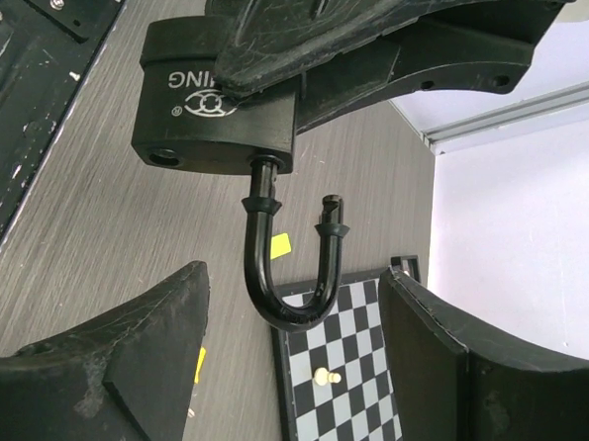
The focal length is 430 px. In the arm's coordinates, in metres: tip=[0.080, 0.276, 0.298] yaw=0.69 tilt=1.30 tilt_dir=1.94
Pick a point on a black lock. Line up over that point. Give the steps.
Black lock: at (204, 131)
Spot straight below the gripper: (22, 306)
Gap right in the picture ≈ -0.040 m, ignoring height (the point only appears right of the landing spot because of the viewpoint)
Gap up in the picture ≈ 0.038 m
Picture right, in the arm's axes = (cos(yaw), sin(yaw)) = (cos(0.69), sin(0.69)) = (0.771, 0.637)
Picture up, in the arm's axes = (-sin(yaw), cos(yaw)) = (-0.637, 0.771)
Move = gap right × picture right + gap up × picture up = -0.040 × (0.771, 0.637) + 0.038 × (-0.637, 0.771) = (-0.055, 0.004) m
Target = tip + move = (0.080, 0.276) + (-0.055, 0.004) = (0.025, 0.280) m
Distance to move = √((-0.055)² + 0.004²) = 0.055 m
Already lined up (within 0.02 m)? 0.055 ≥ 0.02, so no
